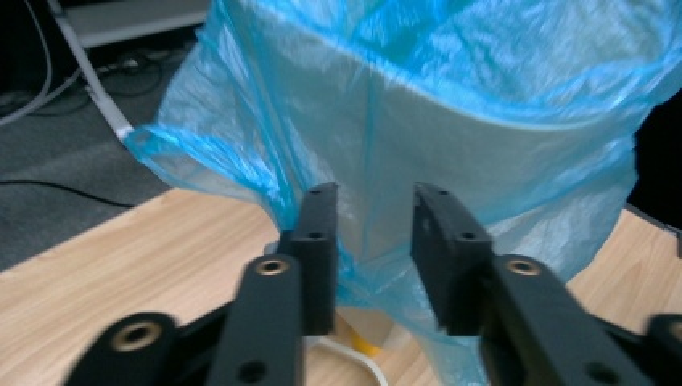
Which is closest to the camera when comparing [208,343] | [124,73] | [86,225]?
[208,343]

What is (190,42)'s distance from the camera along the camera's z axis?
6.502ft

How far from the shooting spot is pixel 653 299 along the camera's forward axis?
391 mm

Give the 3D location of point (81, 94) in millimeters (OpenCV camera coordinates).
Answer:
(-1208, -464, 1604)

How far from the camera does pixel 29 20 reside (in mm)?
1405

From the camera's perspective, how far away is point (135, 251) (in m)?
0.39

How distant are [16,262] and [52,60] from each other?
971 mm

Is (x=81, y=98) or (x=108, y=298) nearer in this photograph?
(x=108, y=298)

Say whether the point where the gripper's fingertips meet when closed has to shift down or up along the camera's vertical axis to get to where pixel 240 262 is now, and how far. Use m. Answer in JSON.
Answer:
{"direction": "down", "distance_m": 0.069}

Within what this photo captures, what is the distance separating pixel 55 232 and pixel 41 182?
0.872 ft

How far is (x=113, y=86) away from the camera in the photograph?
65.85 inches

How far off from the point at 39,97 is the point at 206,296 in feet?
5.75

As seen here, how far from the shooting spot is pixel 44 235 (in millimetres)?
1097

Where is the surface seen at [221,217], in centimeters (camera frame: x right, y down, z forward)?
(-14.8, 2.9, 42.7)

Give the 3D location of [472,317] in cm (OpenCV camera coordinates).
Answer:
(2.9, 2.7, 7.7)

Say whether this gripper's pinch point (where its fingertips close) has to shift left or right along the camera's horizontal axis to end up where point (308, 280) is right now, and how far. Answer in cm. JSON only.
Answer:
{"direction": "left", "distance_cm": 1.7}

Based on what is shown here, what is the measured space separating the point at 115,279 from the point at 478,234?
403mm

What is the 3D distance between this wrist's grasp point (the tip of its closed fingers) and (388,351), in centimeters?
26.9

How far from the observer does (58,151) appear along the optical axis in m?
1.35

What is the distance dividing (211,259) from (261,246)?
0.183 feet

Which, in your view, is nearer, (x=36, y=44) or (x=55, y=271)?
(x=55, y=271)

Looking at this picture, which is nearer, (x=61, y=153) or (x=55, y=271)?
(x=55, y=271)

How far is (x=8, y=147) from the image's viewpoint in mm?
1349

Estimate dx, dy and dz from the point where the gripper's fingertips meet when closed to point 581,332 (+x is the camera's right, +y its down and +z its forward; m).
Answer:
(0.026, 0.013, -0.062)

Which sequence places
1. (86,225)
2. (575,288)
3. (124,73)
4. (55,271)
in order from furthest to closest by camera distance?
(124,73) → (86,225) → (575,288) → (55,271)

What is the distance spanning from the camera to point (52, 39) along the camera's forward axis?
1464 millimetres

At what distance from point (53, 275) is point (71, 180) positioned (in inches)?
44.50
